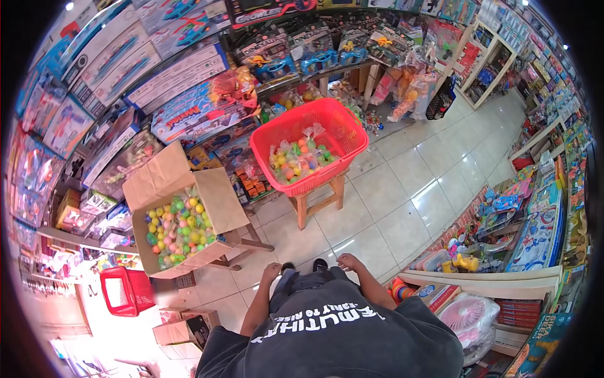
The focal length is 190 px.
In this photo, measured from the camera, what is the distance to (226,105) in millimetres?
609

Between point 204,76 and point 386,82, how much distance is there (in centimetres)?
121.3

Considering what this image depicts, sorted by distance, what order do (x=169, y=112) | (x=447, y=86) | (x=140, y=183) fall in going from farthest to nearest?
(x=447, y=86) → (x=140, y=183) → (x=169, y=112)

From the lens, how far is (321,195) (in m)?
1.520

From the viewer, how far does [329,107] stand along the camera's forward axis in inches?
29.83

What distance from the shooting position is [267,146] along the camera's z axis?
2.591ft

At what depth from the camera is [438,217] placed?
1429 mm

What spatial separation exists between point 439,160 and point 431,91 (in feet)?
2.663

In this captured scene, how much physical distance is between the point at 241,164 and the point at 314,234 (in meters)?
0.746

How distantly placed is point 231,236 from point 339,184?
0.618 m

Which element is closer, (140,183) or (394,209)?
(140,183)

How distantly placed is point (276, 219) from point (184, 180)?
2.895 ft

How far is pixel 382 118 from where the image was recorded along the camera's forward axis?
1.637 metres

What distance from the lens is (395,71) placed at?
108.1cm

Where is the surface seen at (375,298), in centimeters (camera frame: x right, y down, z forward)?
(18.4, 27.5, 41.2)

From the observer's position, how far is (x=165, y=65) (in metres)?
0.425

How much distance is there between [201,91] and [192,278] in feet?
4.696

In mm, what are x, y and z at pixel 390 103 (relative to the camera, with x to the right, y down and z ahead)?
(945, -924, 1782)

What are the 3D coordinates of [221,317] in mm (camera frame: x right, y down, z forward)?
(-667, 1046, 1232)

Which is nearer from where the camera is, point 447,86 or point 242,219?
point 242,219

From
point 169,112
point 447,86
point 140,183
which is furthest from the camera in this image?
point 447,86

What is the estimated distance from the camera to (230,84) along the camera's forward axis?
21.57 inches

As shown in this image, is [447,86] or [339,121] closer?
[339,121]
